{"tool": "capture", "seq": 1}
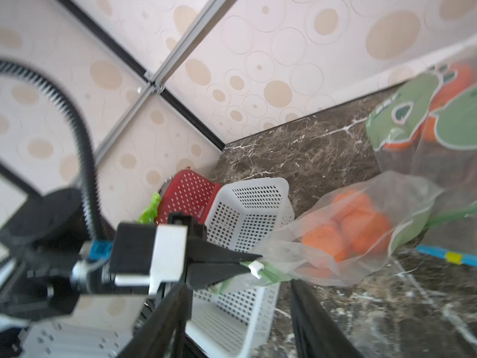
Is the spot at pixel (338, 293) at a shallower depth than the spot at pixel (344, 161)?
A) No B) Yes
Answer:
B)
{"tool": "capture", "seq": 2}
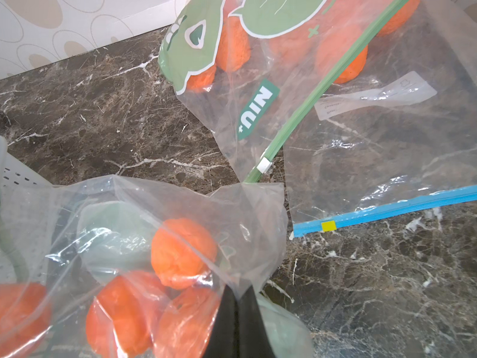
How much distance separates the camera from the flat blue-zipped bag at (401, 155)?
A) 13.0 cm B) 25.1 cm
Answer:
B)
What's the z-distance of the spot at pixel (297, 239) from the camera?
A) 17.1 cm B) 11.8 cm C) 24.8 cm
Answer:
C)
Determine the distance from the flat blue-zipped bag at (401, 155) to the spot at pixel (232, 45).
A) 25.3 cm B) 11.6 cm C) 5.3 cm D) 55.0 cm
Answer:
A)
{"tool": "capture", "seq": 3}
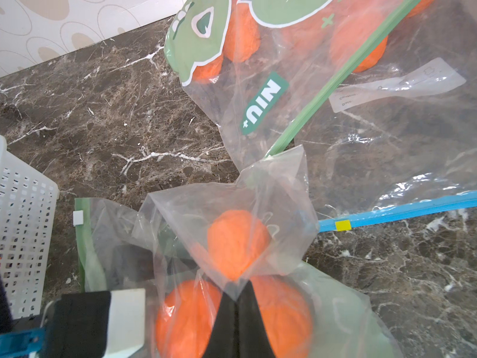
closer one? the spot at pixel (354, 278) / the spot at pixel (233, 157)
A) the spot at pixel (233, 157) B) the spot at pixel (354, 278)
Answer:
B)
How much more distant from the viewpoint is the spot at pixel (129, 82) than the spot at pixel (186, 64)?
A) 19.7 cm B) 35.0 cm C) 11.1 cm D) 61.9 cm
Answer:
C)
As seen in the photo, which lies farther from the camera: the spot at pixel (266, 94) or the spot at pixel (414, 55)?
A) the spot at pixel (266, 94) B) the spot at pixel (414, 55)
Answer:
B)
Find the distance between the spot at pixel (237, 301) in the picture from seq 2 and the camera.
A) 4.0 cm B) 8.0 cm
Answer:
B)
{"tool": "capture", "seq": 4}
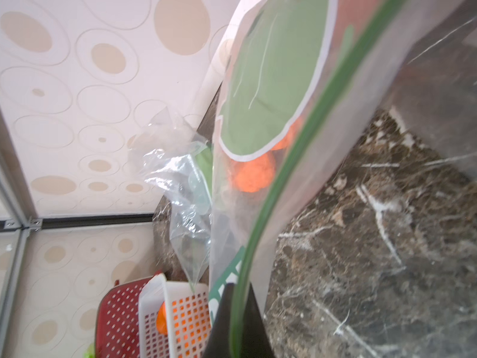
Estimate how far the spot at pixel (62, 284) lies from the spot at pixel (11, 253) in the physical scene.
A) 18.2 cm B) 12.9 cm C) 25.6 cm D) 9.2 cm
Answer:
A)
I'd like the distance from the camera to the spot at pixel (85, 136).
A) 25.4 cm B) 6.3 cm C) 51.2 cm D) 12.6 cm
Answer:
C)
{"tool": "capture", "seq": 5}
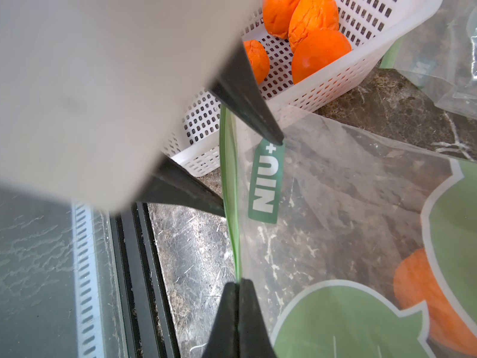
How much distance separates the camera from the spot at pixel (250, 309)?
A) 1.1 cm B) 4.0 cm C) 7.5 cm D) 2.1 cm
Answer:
C)
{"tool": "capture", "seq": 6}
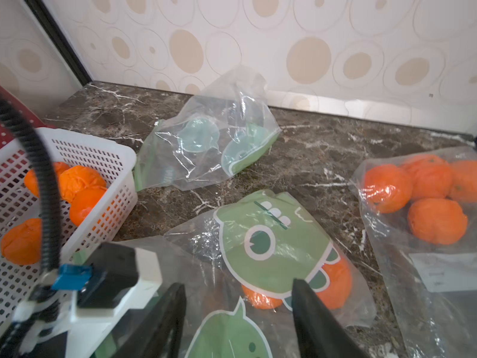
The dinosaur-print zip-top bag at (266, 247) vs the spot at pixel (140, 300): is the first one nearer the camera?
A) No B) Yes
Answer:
A)
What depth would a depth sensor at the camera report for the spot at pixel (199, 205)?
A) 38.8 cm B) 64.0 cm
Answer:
A)
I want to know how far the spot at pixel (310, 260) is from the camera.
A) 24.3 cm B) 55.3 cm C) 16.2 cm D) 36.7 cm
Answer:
A)
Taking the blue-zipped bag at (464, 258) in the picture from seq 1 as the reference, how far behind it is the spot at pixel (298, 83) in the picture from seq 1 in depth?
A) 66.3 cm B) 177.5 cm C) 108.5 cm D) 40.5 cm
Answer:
D)
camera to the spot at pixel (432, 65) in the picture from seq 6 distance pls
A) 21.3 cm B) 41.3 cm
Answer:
B)
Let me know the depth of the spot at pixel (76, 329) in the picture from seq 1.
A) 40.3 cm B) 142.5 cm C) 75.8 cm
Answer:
A)
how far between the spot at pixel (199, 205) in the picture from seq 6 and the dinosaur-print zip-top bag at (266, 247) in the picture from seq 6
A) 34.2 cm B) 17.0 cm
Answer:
B)
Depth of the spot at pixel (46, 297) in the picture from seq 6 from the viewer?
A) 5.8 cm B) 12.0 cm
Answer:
B)
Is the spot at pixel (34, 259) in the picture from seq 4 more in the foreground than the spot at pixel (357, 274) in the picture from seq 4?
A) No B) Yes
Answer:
A)
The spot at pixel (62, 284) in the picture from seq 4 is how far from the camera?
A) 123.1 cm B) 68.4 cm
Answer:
B)
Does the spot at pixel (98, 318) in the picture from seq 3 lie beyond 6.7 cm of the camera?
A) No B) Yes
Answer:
B)
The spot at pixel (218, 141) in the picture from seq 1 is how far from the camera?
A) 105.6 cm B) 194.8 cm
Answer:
A)
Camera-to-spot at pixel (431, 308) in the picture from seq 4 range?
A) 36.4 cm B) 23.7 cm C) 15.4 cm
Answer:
C)
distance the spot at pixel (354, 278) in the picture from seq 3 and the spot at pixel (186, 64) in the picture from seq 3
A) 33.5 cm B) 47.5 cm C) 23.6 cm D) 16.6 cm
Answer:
A)
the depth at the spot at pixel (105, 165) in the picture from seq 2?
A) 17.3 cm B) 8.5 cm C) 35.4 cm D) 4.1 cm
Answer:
C)
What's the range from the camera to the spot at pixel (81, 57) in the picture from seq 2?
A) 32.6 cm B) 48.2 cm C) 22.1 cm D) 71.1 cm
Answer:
B)
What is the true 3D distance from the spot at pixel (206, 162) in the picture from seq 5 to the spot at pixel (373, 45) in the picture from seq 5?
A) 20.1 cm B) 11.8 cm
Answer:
A)
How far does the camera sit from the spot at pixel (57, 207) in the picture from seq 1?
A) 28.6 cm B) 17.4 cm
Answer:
B)
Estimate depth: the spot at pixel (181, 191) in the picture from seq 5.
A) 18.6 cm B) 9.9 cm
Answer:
B)
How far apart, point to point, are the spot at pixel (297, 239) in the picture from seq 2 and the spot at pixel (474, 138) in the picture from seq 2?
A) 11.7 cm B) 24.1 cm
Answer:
B)
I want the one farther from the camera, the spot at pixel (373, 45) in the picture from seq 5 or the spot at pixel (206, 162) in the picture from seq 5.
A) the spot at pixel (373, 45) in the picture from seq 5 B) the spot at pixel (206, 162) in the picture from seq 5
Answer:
B)
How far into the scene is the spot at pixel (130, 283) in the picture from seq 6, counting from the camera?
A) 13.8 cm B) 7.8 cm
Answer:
A)
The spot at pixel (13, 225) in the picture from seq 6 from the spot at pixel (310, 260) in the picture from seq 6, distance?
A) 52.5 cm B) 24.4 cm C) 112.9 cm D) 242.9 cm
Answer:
A)
